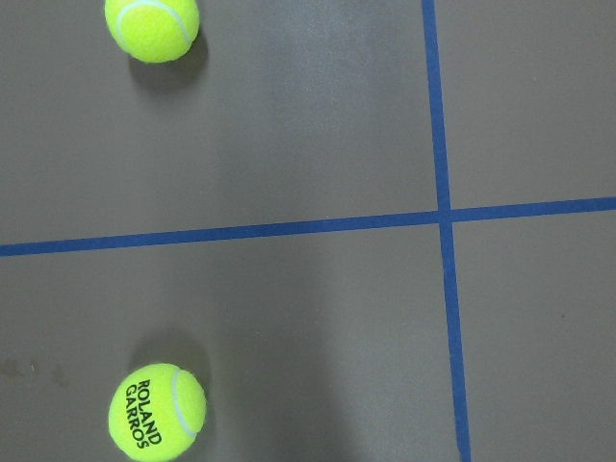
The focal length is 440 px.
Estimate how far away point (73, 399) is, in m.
0.378
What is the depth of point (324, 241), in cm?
36.3
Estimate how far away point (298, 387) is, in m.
0.362
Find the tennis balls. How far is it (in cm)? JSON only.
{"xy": [157, 410], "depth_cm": 30.6}
